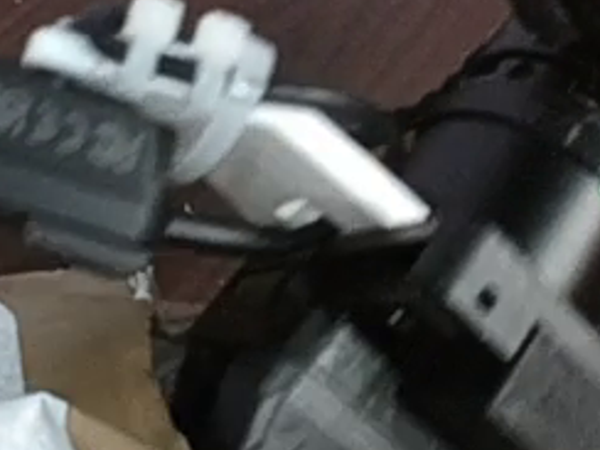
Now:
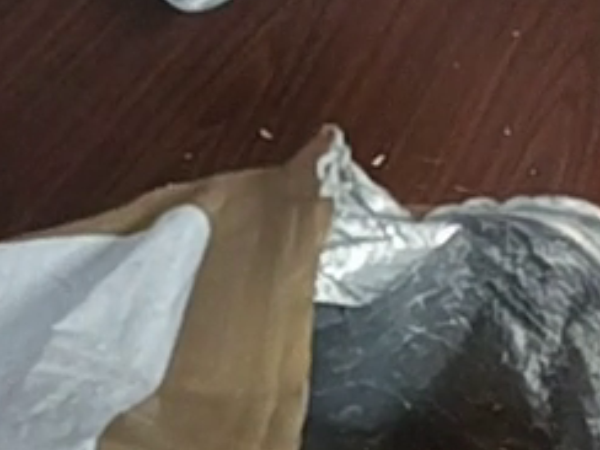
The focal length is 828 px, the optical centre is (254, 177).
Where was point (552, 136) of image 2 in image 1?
hidden
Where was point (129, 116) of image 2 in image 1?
hidden
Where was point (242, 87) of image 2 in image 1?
hidden
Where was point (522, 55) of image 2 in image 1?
hidden
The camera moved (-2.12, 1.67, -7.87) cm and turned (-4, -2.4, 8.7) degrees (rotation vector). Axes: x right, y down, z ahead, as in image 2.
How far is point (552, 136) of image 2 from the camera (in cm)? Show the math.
In image 1: hidden, so can't triangulate
Estimated depth ≈ 52.0 cm
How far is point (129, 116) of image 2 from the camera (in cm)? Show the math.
In image 1: hidden, so can't triangulate
Estimated depth ≈ 47.9 cm
